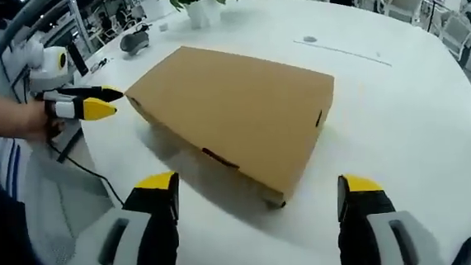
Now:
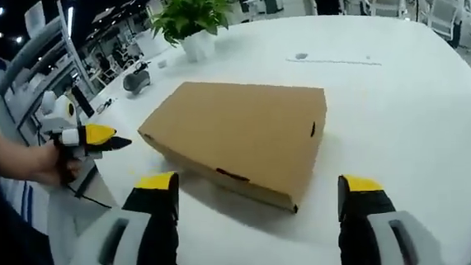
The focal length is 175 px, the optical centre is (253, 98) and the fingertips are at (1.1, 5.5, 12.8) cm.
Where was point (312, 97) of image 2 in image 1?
[321, 83]
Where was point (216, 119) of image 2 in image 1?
[211, 90]
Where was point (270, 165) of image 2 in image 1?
[267, 153]
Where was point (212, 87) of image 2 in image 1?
[211, 54]
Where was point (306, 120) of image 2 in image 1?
[312, 107]
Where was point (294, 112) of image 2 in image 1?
[300, 96]
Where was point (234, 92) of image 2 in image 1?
[236, 63]
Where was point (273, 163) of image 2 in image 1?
[270, 152]
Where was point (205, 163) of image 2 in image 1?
[191, 141]
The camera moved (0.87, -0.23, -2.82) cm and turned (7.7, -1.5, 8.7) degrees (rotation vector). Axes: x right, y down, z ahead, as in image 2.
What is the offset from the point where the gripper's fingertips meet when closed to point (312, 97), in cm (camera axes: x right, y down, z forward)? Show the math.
Same point in image 1: (321, 83)
Lens distortion: too large to triangulate
Depth by eye ≈ 22.2 cm
Right of the camera ≈ 7.8 cm
Down from the camera ≈ -0.2 cm
From the fingertips = (right, down, depth) - fingertips = (7.8, -0.2, 22.2) - (1.1, 5.5, 12.8) = (6.7, -5.7, 9.4) cm
Is that point where the fingertips would close? no
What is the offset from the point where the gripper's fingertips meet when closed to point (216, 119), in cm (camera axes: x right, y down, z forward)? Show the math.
Same point in image 1: (211, 90)
Lens distortion: small
Corrected for the turn = (211, 90) rotated by (-7.7, 1.5, -8.7) degrees = (217, 120)
Shift in x = 217 - 216 = 1 px, too small to triangulate
Depth by eye ≈ 23.6 cm
Right of the camera = (x - centre x) * depth / focal length = (216 - 253) * 23.6 / 175 = -5.0 cm
Down from the camera = (y - centre y) * depth / focal length = (119 - 98) * 23.6 / 175 = 2.8 cm
From the fingertips = (right, down, depth) - fingertips = (-5.0, 2.8, 23.6) - (1.1, 5.5, 12.8) = (-6.1, -2.7, 10.8) cm
Is that point where the fingertips would close? no
